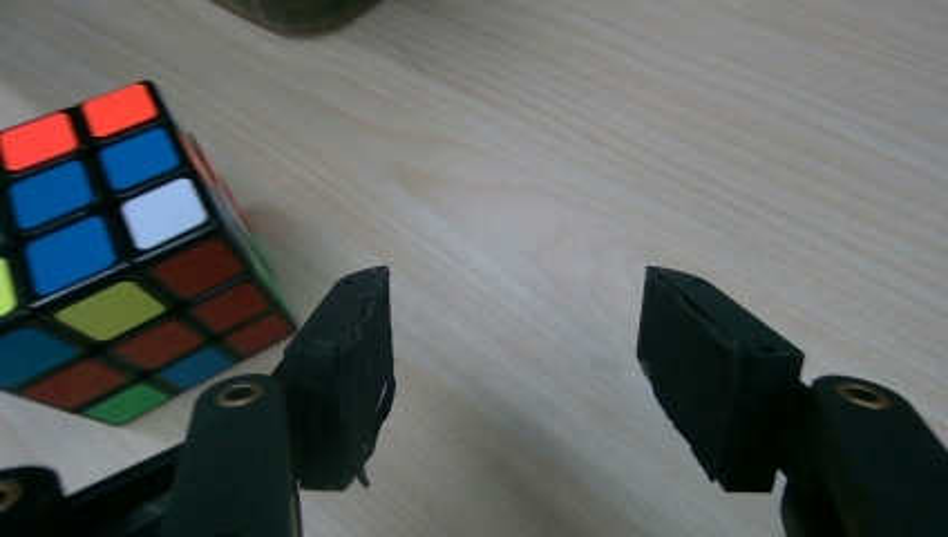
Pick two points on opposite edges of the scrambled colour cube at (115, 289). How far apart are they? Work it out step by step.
Actual size ≈ 7.6 cm
Edge pixels: (28, 122), (171, 396)
Size in pixels = √((171 - 28)² + (396 - 122)²) = 309 px
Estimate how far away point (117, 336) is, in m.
0.108
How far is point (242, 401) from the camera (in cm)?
6.2
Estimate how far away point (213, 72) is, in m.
0.208
